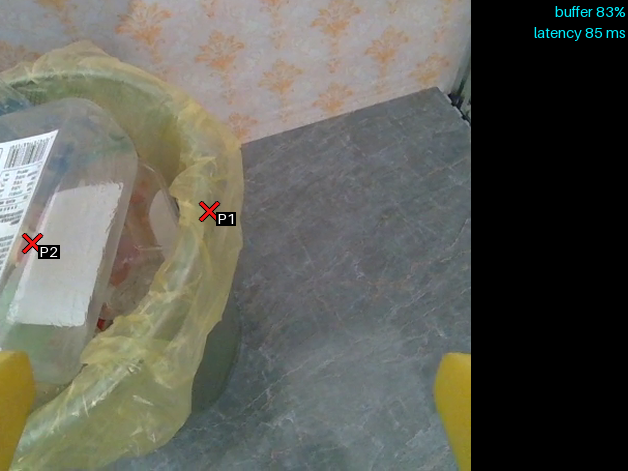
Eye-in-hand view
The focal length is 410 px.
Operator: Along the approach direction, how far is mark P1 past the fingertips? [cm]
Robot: Looks like 12.0 centimeters.
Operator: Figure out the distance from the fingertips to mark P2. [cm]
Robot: Around 12.9 centimeters to mark P2.
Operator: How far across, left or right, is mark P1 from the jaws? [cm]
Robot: For mark P1: 1.2 centimeters to the left.
